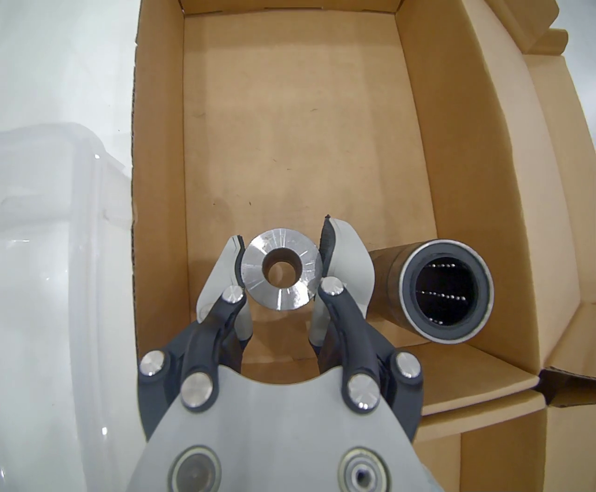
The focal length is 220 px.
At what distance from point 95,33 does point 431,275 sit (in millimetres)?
350

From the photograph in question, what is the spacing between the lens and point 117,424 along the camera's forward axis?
6.19 inches

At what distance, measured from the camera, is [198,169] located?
176mm

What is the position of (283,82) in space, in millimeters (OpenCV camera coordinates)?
(-7, -134, 188)

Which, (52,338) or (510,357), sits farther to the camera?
(52,338)

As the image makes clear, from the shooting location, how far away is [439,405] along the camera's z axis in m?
0.10

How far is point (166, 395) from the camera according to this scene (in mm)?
62

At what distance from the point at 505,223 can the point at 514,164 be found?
0.04m

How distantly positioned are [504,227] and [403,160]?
0.09 metres

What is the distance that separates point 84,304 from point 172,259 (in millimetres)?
69

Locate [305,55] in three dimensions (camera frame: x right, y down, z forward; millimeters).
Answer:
(12, -162, 192)

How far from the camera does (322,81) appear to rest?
190 mm

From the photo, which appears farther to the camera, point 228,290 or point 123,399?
point 123,399

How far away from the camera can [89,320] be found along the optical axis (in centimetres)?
7.4

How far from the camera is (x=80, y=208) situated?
0.08 metres

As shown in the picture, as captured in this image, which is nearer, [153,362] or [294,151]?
[153,362]

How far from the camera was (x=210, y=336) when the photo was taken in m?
0.07
